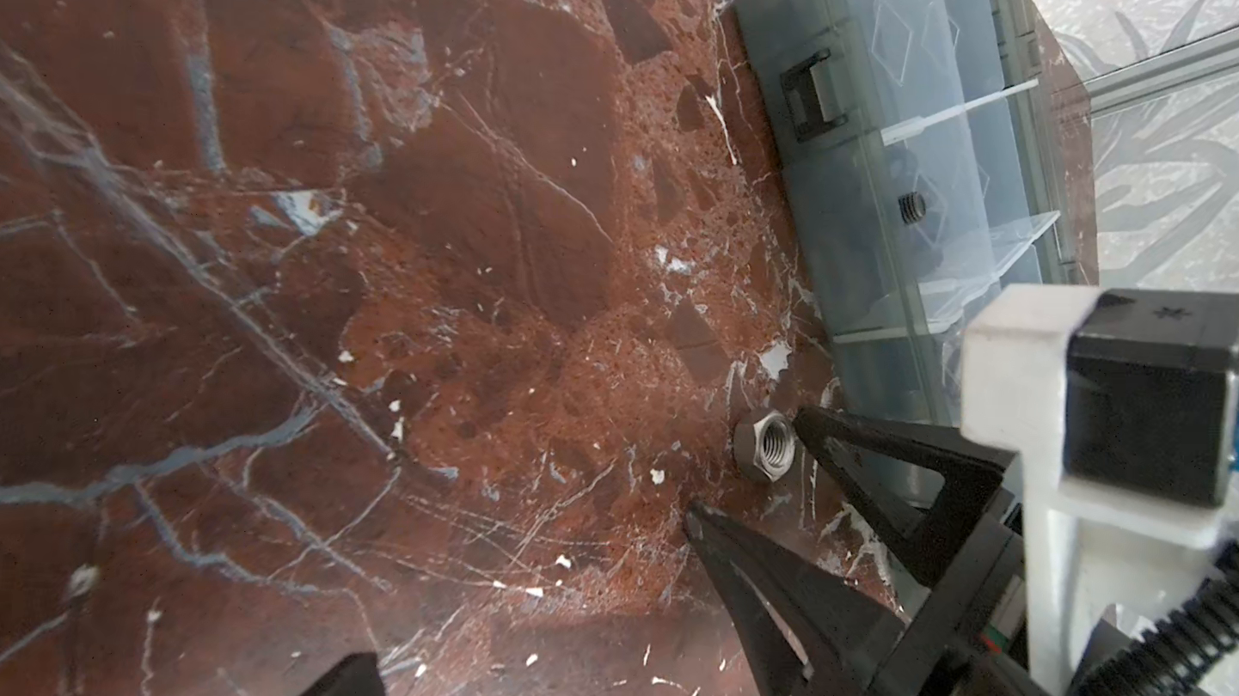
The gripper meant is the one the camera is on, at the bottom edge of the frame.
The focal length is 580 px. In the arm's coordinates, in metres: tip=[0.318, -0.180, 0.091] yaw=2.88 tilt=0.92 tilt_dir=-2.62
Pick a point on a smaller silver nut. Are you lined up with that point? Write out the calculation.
Smaller silver nut: at (763, 439)
Where the gripper would land if lowered straight down: (464, 599)
Error right in the picture ≈ 0.107 m
Error up in the picture ≈ 0.040 m
Picture right, in the arm's axes = (cos(yaw), sin(yaw)) = (cos(2.88), sin(2.88)) = (-0.966, 0.259)
Picture up, in the arm's axes = (-sin(yaw), cos(yaw)) = (-0.259, -0.966)
Move = error right × picture right + error up × picture up = 0.107 × (-0.966, 0.259) + 0.040 × (-0.259, -0.966) = (-0.114, -0.011) m
Target = tip + move = (0.318, -0.180) + (-0.114, -0.011) = (0.204, -0.191) m
Distance to move = √((-0.114)² + (-0.011)²) = 0.115 m
Lined up (within 0.02 m)? 0.115 ≥ 0.02, so no
